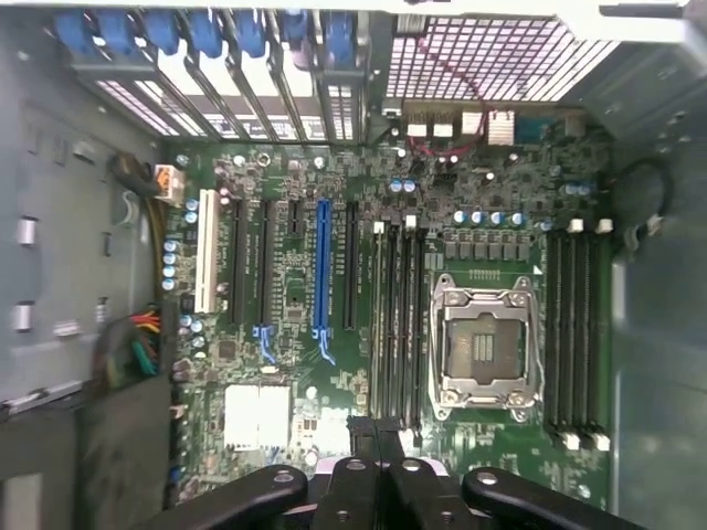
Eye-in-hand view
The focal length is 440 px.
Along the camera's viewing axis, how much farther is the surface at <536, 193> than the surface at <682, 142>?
Around 6.8cm deeper.

